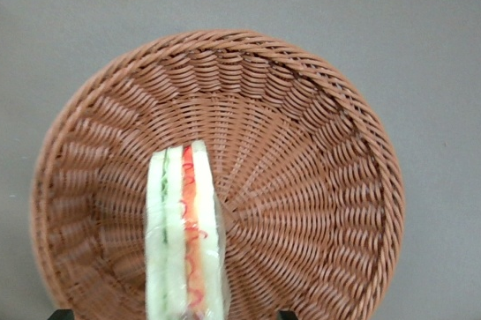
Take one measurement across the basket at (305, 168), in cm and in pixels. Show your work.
True size ~ 28.9 cm
Edge pixels: (57, 303), (376, 117)
Apparent size = sqrt((376 - 57)**2 + (303 - 117)**2) = 369 px
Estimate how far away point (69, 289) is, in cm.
28.5
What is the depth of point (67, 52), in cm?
30.1
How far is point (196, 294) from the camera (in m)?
0.21
